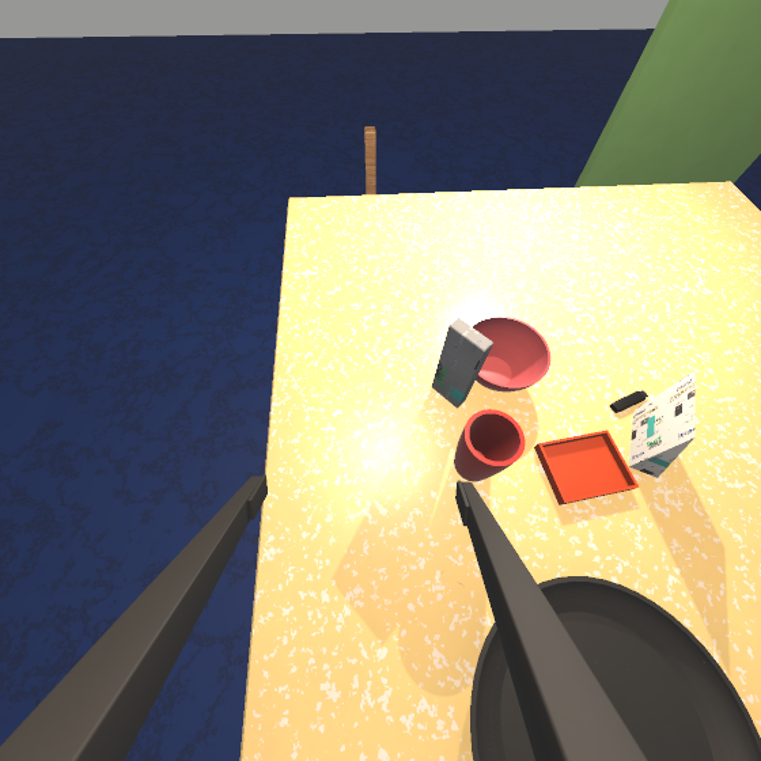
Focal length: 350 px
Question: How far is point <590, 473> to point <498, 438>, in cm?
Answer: about 10.5 cm

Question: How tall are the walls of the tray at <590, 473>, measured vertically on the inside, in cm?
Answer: about 0.9 cm

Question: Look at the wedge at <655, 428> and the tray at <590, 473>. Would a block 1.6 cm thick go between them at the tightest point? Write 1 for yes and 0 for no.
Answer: 0

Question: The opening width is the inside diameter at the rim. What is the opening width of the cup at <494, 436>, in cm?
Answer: about 4.0 cm

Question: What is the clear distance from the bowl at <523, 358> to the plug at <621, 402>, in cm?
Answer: about 8.7 cm

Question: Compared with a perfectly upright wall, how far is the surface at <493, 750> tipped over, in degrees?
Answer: about 66 degrees

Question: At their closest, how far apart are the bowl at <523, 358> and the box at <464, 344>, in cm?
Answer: about 0.7 cm

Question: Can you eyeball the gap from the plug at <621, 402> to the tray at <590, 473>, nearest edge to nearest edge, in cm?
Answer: about 3.1 cm

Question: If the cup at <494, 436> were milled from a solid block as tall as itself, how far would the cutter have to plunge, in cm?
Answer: about 7.1 cm

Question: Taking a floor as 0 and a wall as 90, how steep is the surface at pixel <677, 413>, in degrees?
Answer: about 90 degrees

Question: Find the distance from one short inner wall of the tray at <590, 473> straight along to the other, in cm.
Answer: about 6.8 cm

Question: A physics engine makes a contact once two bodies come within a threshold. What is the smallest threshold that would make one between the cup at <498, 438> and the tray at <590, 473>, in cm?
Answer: about 4.7 cm

